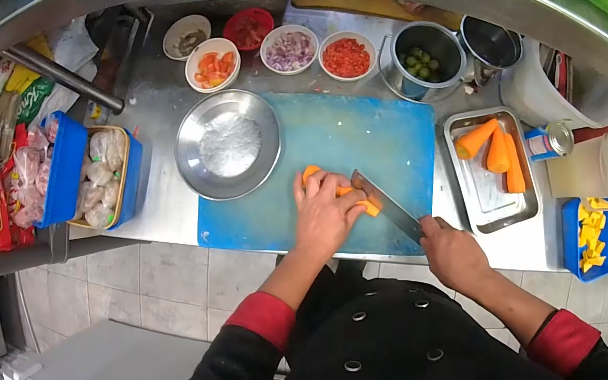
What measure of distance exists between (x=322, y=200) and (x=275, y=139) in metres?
0.148

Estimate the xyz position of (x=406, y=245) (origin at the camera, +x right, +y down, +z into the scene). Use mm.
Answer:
(192, 103, 575)

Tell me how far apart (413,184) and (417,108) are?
0.504 feet

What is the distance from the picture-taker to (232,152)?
23.76 inches

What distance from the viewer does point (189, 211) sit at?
62.6 cm

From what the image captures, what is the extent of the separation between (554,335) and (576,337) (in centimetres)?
3.4

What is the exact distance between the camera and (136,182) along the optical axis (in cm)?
61.2

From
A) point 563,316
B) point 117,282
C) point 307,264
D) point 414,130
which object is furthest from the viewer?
point 117,282

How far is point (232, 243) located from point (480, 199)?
0.504 meters

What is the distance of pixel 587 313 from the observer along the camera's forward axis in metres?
1.361

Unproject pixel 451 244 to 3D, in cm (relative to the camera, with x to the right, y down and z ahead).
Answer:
(20.7, 7.4, 41.6)

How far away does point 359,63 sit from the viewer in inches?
23.37

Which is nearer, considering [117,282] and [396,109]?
[396,109]

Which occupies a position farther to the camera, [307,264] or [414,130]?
[414,130]

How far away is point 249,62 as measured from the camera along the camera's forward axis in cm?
63.1

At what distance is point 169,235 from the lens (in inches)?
24.36

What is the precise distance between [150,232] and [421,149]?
22.31 inches

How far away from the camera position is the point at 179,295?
146.9 centimetres

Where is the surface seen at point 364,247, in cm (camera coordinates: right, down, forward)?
(11.2, 10.7, 58.6)

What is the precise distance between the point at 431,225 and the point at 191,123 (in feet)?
1.528

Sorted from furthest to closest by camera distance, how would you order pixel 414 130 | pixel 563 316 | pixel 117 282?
pixel 117 282, pixel 414 130, pixel 563 316

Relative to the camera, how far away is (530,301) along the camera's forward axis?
331mm
